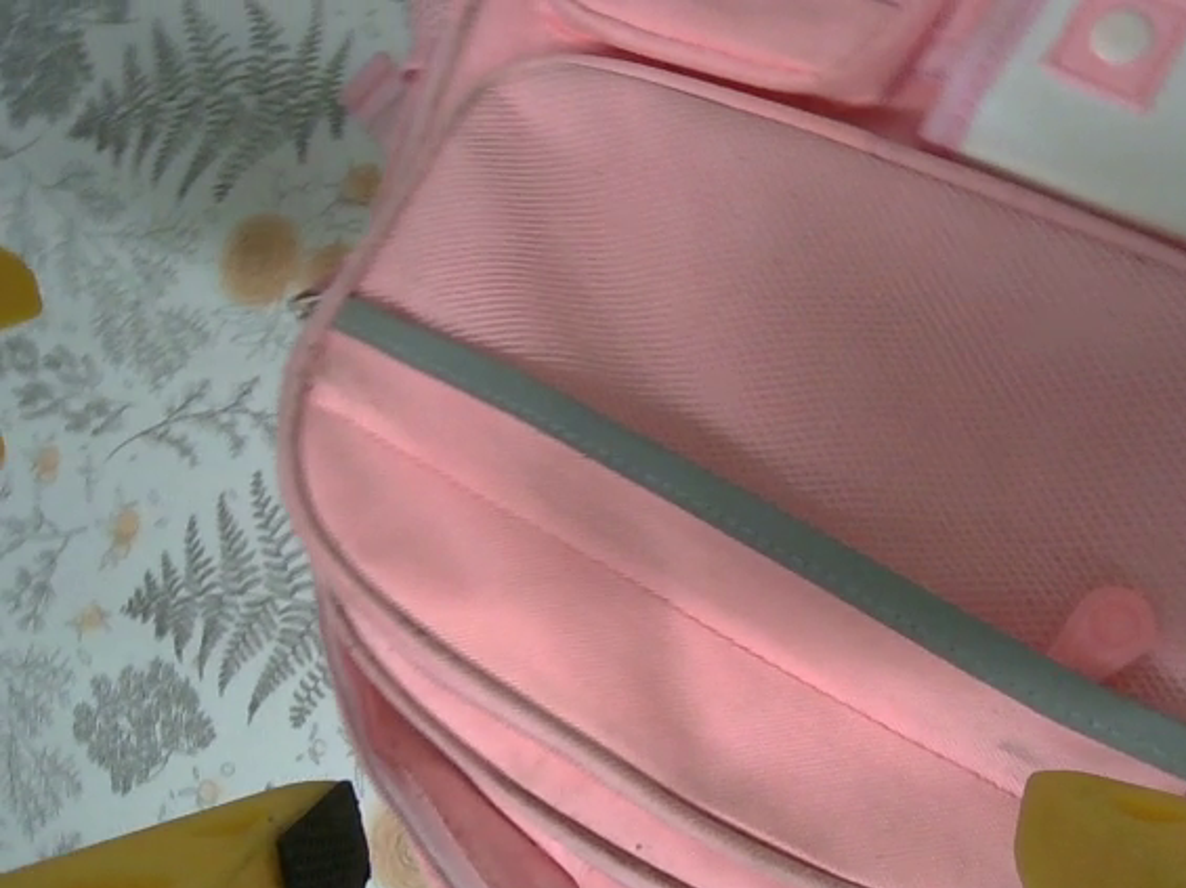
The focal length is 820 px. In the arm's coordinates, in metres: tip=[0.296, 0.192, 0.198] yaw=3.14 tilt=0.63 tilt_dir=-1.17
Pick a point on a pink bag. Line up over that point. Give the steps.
Pink bag: at (805, 456)
Going straight down, the gripper lands at: (782, 733)
Offset right in the picture: about 0.006 m
Offset up in the picture: about 0.055 m
Picture right, in the arm's axes = (cos(yaw), sin(yaw)) = (cos(3.14), sin(3.14)) = (-1.000, 0.002)
Picture up, in the arm's axes = (-sin(yaw), cos(yaw)) = (-0.002, -1.000)
Move = offset right * picture right + offset up * picture up = 0.006 * (-1.000, 0.002) + 0.055 * (-0.002, -1.000) = (-0.006, -0.055) m
New position = tip + move = (0.296, 0.192) + (-0.006, -0.055) = (0.290, 0.137) m
Distance to move = sqrt((-0.006)^2 + (-0.055)^2) = 0.055 m
Already lined up (within 0.02 m)? 0.055 >= 0.02, so no
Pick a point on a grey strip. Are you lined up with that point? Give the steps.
Grey strip: at (1103, 714)
Going straight down, the gripper lands at: (782, 733)
Offset right in the picture: about 0.058 m
Offset up in the picture: about 0.003 m
Picture right, in the arm's axes = (cos(yaw), sin(yaw)) = (cos(3.14), sin(3.14)) = (-1.000, 0.002)
Picture up, in the arm's axes = (-sin(yaw), cos(yaw)) = (-0.002, -1.000)
Move = offset right * picture right + offset up * picture up = 0.058 * (-1.000, 0.002) + 0.003 * (-0.002, -1.000) = (-0.058, -0.003) m
New position = tip + move = (0.296, 0.192) + (-0.058, -0.003) = (0.238, 0.189) m
Distance to move = sqrt((-0.058)^2 + (-0.003)^2) = 0.058 m
Lined up (within 0.02 m)? 0.058 >= 0.02, so no
